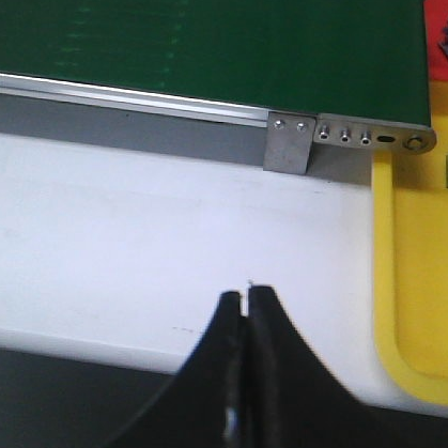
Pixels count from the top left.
how should u move the fingers to reach the green conveyor belt (side, height, depth)
Tell me briefly.
1.1 inches right, 1.4 inches up and 12.0 inches forward.
